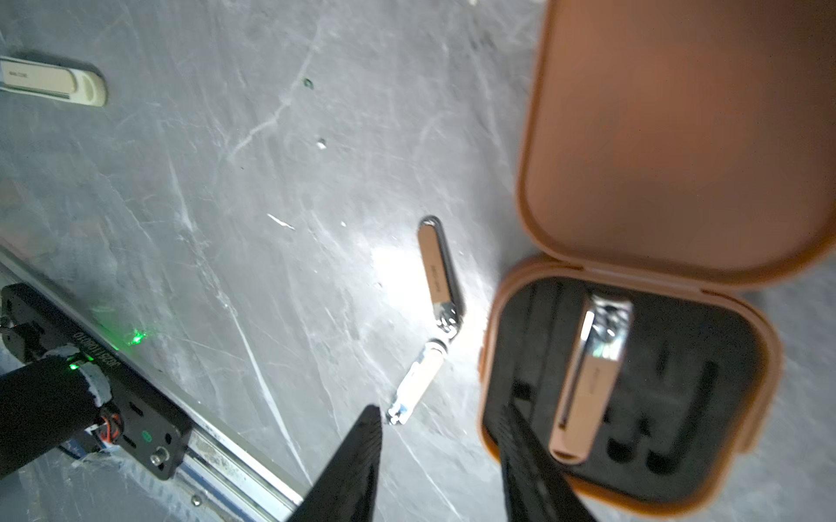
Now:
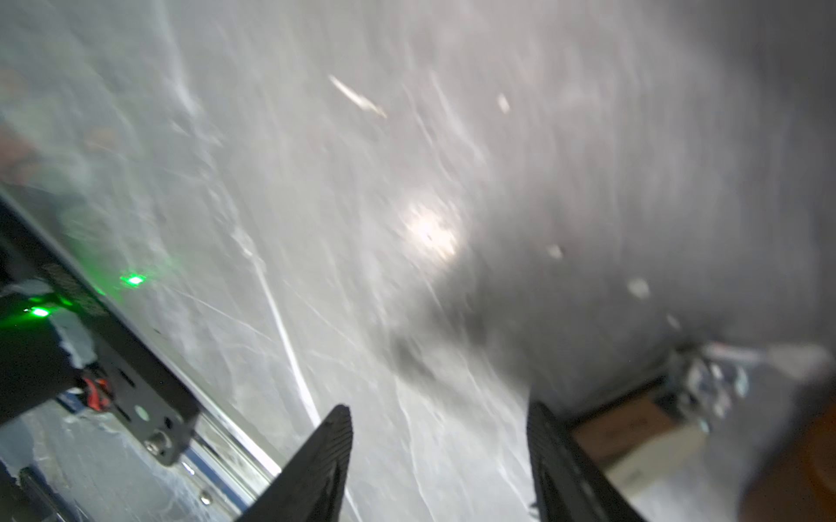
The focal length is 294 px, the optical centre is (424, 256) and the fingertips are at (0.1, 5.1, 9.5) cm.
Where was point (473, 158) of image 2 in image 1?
[335, 246]
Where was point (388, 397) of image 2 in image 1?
[317, 383]
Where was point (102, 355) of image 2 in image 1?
[116, 395]
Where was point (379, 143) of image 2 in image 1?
[293, 242]
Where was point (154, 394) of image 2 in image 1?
[158, 416]
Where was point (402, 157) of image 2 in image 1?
[304, 247]
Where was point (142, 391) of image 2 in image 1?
[148, 416]
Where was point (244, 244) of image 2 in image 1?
[223, 301]
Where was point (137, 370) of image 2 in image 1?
[145, 400]
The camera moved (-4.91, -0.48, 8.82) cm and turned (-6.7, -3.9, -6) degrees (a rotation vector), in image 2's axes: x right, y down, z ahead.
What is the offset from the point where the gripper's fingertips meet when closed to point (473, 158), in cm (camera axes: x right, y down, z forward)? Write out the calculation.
In image 1: (335, 246)
Lens distortion: small
Without the rotation = (335, 246) rotated by (6.7, 3.9, 6) degrees = (359, 204)
Parallax in x = 359 - 473 = -114 px
Pixels from centre = 359 - 424 = -65 px
Depth = (focal length * move right - pixels from centre * move ahead) / parallax = (294 * (-4.91) - (-65) * 8.82) / (-114) = (-1443.54 - (-573.3)) / (-114) = -870.24 / (-114) = 7.6 cm
Right of the camera = (x - centre x) * depth / focal length = (473 - 424) * 7.6 / 294 = 1.3 cm
Down from the camera = (y - centre y) * depth / focal length = (158 - 256) * 7.6 / 294 = -2.5 cm
Offset = (right, down, depth) - fingertips = (1.3, -2.5, 7.6) - (0.1, 5.1, 9.5) = (1.2, -7.6, -1.9) cm
Between the fingers? no
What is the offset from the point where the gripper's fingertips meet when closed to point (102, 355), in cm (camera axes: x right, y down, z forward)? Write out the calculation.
In image 1: (116, 395)
Lens distortion: small
Without the rotation = (116, 395) rotated by (6.7, 3.9, 6) degrees = (156, 320)
Parallax in x = 156 - 102 = 54 px
Pixels from centre = 156 - 424 = -268 px
Depth = (focal length * move right - pixels from centre * move ahead) / parallax = (294 * (-4.91) - (-268) * 8.82) / 54 = (-1443.54 - (-2363.76)) / 54 = 920.22 / 54 = 17.0 cm
Right of the camera ~ -18.7 cm
Down from the camera ~ 5.3 cm
Offset = (right, down, depth) - fingertips = (-18.7, 5.3, 17.0) - (0.1, 5.1, 9.5) = (-18.8, 0.2, 7.5) cm
Between the fingers? no
